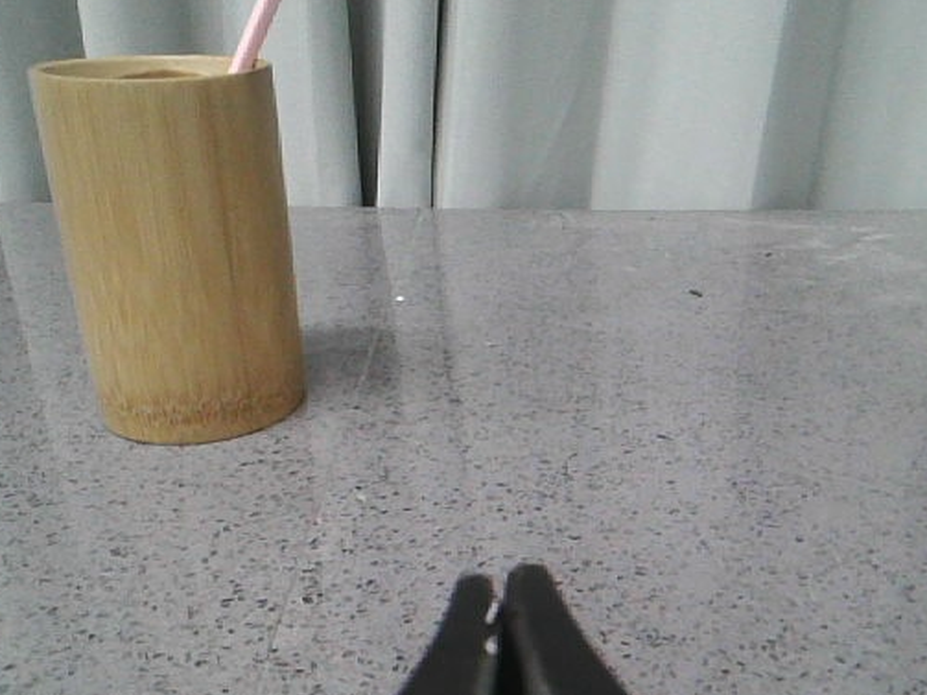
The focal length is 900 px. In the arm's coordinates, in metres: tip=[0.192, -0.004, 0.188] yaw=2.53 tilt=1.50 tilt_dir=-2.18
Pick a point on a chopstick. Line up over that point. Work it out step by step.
Chopstick: pixel (260, 19)
Spot straight below the gripper: below the picture
Offset right in the picture ≈ -0.087 m
Offset up in the picture ≈ 0.267 m
Picture right, in the arm's axes = (cos(yaw), sin(yaw)) = (cos(2.53), sin(2.53)) = (-0.819, 0.574)
Picture up, in the arm's axes = (-sin(yaw), cos(yaw)) = (-0.574, -0.819)
Move = offset right × picture right + offset up × picture up = -0.087 × (-0.819, 0.574) + 0.267 × (-0.574, -0.819) = (-0.082, -0.269) m
Target = tip + move = (0.192, -0.004) + (-0.082, -0.269) = (0.110, -0.273) m
Length of the move = √((-0.082)² + (-0.269)²) = 0.281 m
Lined up already (within 0.02 m)? 0.281 ≥ 0.02, so no
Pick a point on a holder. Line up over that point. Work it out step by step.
Holder: pixel (174, 247)
Spot straight below the gripper: below the picture
Offset right in the picture ≈ -0.110 m
Offset up in the picture ≈ 0.201 m
Picture right, in the arm's axes = (cos(yaw), sin(yaw)) = (cos(2.53), sin(2.53)) = (-0.819, 0.574)
Picture up, in the arm's axes = (-sin(yaw), cos(yaw)) = (-0.574, -0.819)
Move = offset right × picture right + offset up × picture up = -0.110 × (-0.819, 0.574) + 0.201 × (-0.574, -0.819) = (-0.025, -0.228) m
Target = tip + move = (0.192, -0.004) + (-0.025, -0.228) = (0.167, -0.232) m
Length of the move = √((-0.025)² + (-0.228)²) = 0.229 m
Lined up already (within 0.02 m)? 0.229 ≥ 0.02, so no
